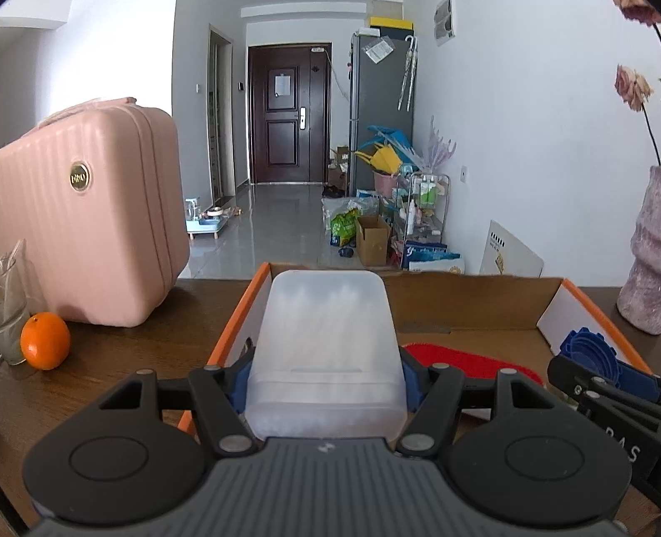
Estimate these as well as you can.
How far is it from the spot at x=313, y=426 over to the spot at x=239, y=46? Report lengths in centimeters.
455.8 centimeters
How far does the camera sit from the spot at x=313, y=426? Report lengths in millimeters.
98 millimeters
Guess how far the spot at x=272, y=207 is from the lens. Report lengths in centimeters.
338.7 centimeters
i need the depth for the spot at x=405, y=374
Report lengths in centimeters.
11.0 centimeters
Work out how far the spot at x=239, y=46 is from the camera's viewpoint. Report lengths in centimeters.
326.9 centimeters
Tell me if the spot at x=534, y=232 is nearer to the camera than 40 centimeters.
no
